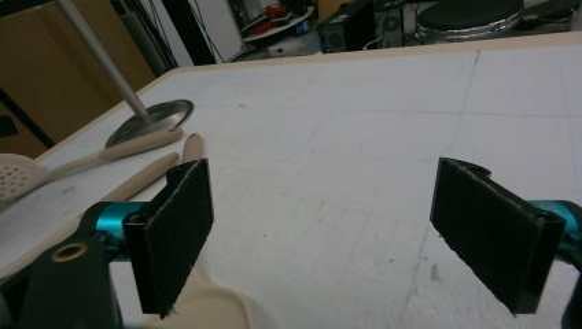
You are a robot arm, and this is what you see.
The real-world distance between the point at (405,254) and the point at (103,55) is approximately 43 cm.
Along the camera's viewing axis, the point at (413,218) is 20 cm out.
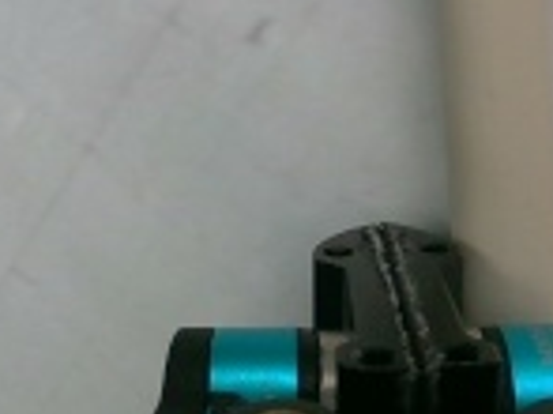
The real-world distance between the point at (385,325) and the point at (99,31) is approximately 8 cm.
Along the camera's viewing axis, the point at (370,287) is 9 cm out.
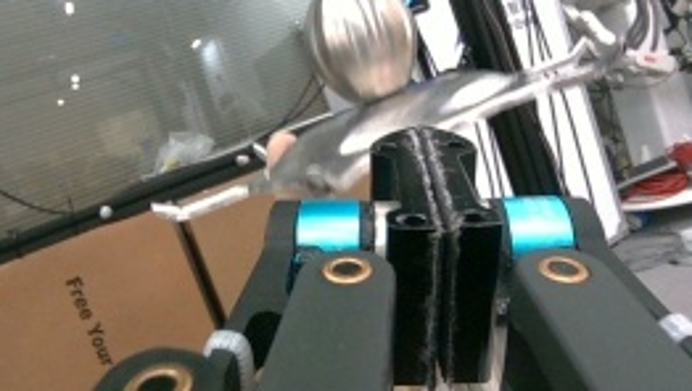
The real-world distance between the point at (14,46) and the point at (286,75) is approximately 115 cm.
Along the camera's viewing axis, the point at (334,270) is 7 cm out.
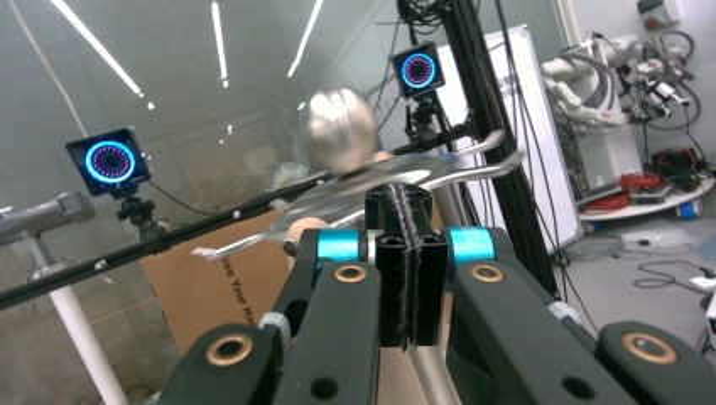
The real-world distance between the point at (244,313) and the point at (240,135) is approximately 131 cm.
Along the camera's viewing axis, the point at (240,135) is 252 cm out.
